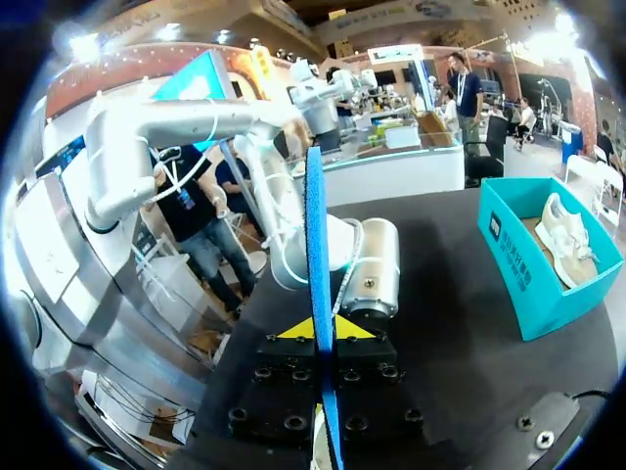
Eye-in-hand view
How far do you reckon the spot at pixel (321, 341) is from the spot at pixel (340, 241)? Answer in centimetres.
27.0 centimetres
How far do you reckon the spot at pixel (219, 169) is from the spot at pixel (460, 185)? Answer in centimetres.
221.8 centimetres
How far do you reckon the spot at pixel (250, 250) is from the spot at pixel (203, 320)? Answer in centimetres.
125.0 centimetres
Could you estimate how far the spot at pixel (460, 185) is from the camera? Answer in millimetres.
1088 millimetres
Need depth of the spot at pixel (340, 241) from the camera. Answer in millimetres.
350 millimetres
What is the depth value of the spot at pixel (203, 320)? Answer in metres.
1.060 metres
